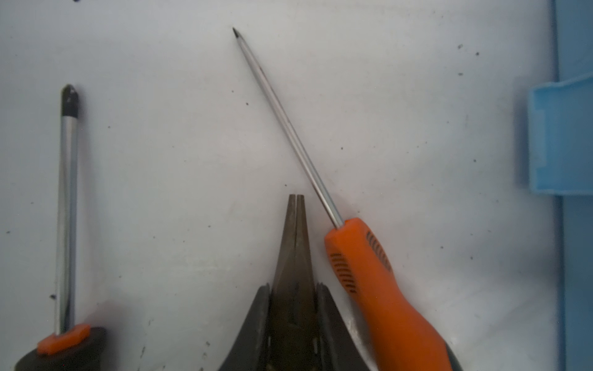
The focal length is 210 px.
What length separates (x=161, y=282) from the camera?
0.096 metres

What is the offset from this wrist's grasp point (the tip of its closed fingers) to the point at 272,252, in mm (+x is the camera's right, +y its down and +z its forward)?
(-10, -19, 5)

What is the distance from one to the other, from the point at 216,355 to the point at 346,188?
95 mm

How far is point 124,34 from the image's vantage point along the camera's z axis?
0.335 feet

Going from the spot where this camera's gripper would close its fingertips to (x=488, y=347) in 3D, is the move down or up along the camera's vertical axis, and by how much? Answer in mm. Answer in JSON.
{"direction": "down", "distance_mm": 24}

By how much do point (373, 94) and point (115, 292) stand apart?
0.494 ft

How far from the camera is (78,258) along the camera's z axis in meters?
0.096

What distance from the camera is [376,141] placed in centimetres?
10.3

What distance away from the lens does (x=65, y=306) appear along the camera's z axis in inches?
3.55

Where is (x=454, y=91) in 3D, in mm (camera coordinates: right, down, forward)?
(82, -42, 105)

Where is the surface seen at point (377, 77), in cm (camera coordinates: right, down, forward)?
(4.2, -4.9, 10.5)

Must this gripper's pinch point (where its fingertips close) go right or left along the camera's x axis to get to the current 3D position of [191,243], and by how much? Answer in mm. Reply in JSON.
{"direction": "left", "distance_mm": 48}

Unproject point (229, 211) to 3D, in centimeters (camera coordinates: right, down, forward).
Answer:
(-3.1, 1.4, 9.9)

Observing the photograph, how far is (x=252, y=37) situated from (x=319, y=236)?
0.098 meters

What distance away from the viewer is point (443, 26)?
0.351 ft

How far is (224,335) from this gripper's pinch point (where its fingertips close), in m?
0.036

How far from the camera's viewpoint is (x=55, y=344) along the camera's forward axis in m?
0.079

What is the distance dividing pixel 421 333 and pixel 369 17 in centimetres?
13.6

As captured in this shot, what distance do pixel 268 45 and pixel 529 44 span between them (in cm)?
13.5

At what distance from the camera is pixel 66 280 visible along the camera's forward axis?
0.093 m

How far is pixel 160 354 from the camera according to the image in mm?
95

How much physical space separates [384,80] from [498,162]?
69 mm
